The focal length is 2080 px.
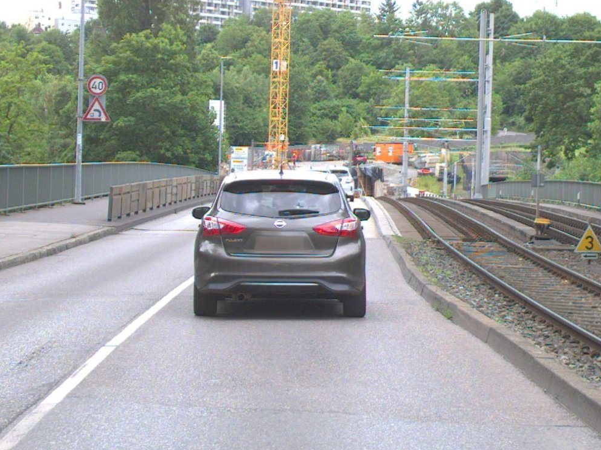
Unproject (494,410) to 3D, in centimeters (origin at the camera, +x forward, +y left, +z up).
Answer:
(1335, -124, -118)

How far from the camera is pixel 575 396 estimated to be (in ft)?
44.9

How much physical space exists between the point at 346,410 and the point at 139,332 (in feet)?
19.6

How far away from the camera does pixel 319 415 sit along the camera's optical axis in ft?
42.9

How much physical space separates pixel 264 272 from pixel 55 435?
26.9 ft

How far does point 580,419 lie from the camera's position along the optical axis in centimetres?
1280

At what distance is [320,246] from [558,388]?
604 centimetres

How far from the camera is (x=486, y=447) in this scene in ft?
38.1

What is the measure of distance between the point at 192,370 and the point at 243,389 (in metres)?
1.29

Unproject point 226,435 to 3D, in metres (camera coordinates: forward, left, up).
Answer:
(12.29, 0.44, -1.24)

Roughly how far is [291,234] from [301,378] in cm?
515

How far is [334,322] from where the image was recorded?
2045cm

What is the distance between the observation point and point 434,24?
205 feet

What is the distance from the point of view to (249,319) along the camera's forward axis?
20744mm

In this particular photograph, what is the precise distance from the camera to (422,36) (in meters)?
61.9

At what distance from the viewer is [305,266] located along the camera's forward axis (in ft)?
66.1

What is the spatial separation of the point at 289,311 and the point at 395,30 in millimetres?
40802

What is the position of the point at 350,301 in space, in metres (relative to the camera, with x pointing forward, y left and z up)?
(20.83, -0.49, -0.76)
